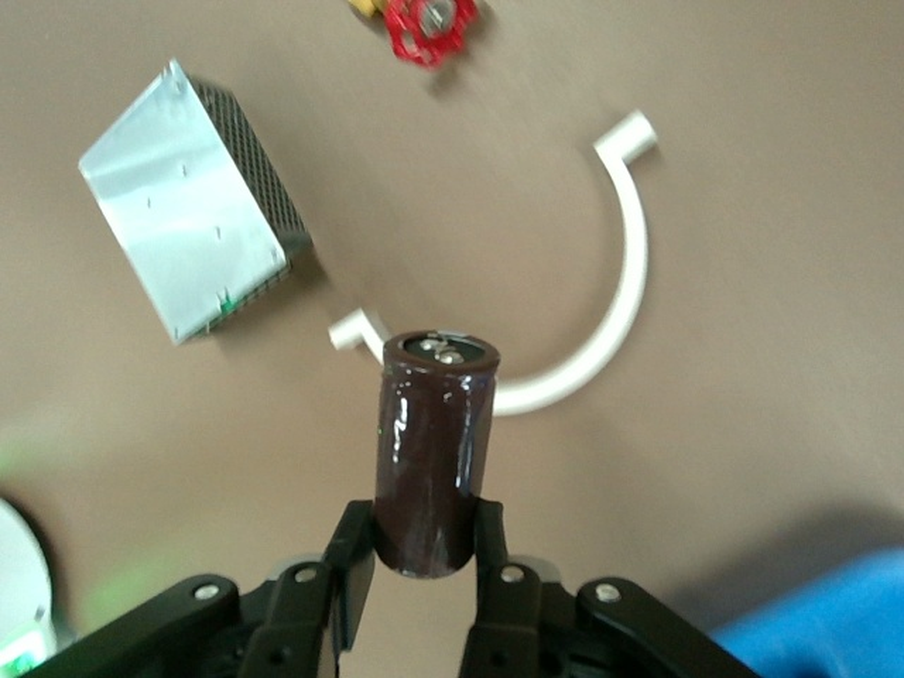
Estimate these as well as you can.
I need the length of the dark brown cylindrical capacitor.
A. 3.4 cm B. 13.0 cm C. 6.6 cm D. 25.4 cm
C.
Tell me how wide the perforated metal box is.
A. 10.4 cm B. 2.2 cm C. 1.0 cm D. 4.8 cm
A.
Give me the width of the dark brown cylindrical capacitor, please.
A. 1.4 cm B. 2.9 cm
B.
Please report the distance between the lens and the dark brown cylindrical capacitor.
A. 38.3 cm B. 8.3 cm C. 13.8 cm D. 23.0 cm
C.
